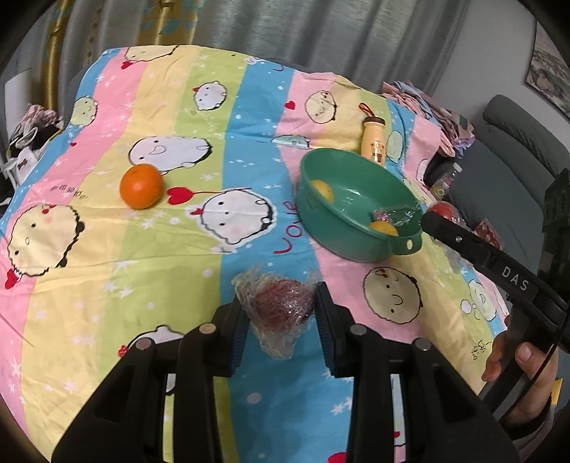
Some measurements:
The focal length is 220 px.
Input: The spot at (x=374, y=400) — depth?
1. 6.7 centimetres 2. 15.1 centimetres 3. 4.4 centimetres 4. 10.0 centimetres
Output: 3
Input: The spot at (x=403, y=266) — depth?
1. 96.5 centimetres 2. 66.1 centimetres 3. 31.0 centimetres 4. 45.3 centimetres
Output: 3
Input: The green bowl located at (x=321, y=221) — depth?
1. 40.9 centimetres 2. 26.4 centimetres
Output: 2
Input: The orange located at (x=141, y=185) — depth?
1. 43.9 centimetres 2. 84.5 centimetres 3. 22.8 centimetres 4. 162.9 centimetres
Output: 3
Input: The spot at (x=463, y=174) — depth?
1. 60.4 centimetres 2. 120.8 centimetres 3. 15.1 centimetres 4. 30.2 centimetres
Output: 1
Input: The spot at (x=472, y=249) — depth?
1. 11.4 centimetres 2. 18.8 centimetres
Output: 1
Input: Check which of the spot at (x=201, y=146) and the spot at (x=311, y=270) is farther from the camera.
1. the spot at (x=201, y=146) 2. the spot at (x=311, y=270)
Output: 1
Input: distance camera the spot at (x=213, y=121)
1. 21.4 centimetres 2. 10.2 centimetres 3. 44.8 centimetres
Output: 3
